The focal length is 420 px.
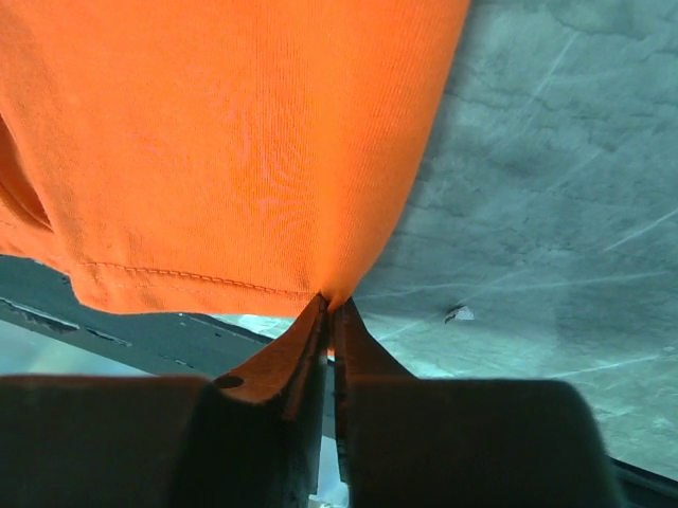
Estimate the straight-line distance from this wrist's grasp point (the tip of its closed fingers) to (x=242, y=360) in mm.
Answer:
100

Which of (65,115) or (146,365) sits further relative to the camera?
(146,365)

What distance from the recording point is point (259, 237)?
12.5 cm

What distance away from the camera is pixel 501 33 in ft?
0.228

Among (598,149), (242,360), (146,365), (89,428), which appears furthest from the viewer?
(146,365)

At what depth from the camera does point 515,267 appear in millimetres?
112

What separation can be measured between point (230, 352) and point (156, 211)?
0.116m

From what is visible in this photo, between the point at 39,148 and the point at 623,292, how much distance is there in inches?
6.39

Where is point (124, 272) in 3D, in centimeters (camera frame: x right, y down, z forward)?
(-7.9, 0.7, 14.7)

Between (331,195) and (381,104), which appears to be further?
(331,195)

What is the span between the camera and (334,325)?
0.114 metres

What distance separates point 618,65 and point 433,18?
3.1 centimetres

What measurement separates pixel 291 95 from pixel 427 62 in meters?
0.031

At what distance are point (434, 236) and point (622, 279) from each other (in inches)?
1.88

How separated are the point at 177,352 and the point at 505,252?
8.00 inches

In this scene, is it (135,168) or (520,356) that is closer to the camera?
(135,168)

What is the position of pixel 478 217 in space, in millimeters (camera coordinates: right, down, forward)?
(32, -8, 102)

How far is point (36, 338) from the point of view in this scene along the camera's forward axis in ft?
1.042

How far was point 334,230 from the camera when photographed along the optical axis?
11.2cm

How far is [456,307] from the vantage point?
5.29 inches

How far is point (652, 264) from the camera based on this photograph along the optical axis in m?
0.097

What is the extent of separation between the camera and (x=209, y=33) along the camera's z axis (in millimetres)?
83

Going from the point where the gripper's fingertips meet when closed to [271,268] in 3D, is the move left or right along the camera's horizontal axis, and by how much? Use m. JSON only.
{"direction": "left", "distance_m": 0.019}

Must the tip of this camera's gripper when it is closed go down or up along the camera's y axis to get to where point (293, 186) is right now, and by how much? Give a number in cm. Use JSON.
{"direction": "up", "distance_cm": 3.5}

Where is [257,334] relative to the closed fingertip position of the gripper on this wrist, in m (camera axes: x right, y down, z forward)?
(-0.037, 0.021, 0.049)

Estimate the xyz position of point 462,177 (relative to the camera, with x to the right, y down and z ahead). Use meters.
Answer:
(0.026, -0.017, 0.094)

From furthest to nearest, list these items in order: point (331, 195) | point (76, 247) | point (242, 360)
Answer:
point (242, 360) → point (76, 247) → point (331, 195)
